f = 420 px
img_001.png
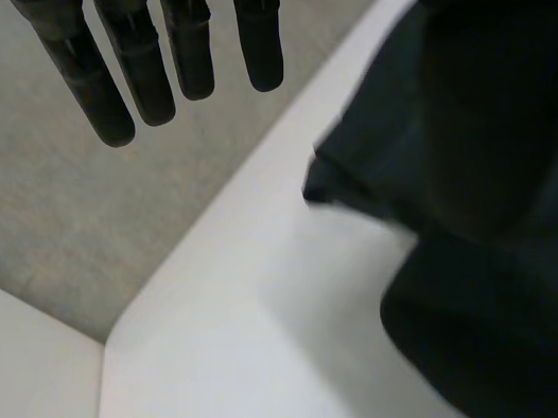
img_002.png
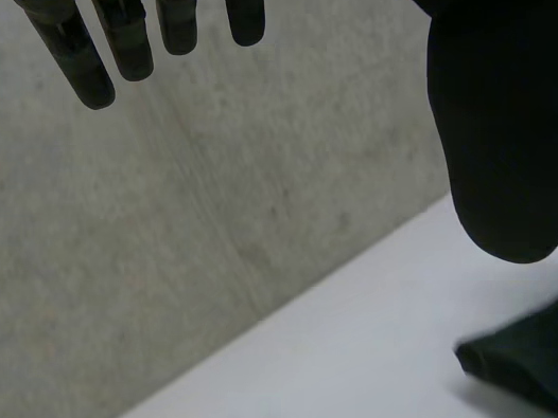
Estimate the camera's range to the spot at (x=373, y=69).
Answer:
32.1 in
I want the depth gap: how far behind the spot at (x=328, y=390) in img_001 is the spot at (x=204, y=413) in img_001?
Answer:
2.9 in
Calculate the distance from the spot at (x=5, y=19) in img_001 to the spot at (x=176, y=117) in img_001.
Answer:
9.4 in
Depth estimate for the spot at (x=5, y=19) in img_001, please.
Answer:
19.2 in
